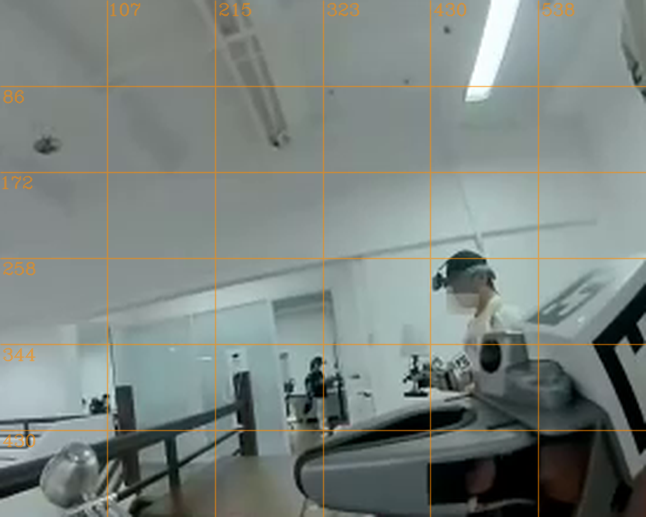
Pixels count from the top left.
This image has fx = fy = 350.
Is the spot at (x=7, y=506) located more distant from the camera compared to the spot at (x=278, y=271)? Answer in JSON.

{"result": false}

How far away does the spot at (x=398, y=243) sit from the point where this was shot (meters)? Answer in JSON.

{"result_m": 3.51}

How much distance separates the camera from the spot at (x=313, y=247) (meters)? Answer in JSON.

{"result_m": 3.55}

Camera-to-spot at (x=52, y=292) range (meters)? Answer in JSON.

{"result_m": 3.51}

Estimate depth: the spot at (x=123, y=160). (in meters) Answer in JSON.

{"result_m": 3.57}

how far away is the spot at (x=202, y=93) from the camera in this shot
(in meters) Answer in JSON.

{"result_m": 3.14}

